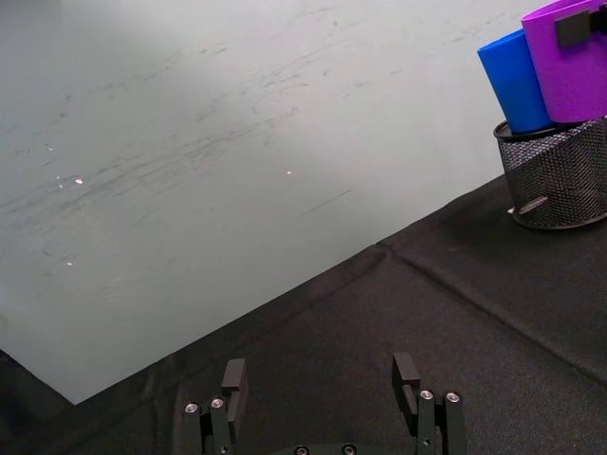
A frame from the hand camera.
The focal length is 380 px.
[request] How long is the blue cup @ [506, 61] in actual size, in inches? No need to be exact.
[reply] It's 3 in long.
